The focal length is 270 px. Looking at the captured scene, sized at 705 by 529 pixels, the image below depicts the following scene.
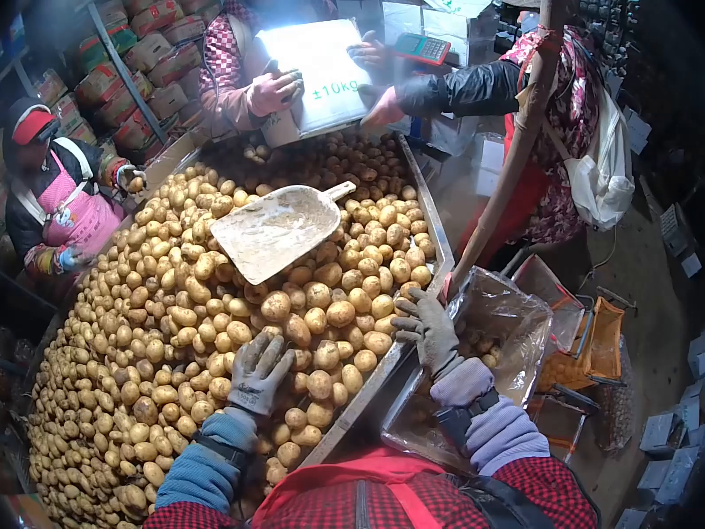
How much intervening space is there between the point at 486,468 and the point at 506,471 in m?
0.071

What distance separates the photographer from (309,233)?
57.9 cm

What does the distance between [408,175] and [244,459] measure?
79.3 cm

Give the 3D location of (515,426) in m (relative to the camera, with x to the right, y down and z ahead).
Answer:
(0.250, 0.242, 0.301)

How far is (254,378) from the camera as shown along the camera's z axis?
39.3 centimetres

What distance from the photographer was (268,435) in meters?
0.453

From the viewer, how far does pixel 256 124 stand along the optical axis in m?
0.550

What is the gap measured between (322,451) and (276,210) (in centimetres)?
49.9

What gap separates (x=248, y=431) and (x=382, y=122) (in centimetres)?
69.3

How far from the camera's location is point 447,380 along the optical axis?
1.221 feet

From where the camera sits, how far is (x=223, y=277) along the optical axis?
1.730 ft

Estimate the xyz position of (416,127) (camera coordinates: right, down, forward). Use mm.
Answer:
(352, -747, 1322)

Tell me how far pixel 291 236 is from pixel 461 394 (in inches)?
17.55

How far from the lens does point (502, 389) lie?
503 millimetres

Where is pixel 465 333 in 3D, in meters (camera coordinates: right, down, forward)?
(0.335, 0.203, 0.733)

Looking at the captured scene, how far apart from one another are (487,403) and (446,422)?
72mm

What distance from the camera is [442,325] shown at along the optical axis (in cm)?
41.0

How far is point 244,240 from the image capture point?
1.680ft
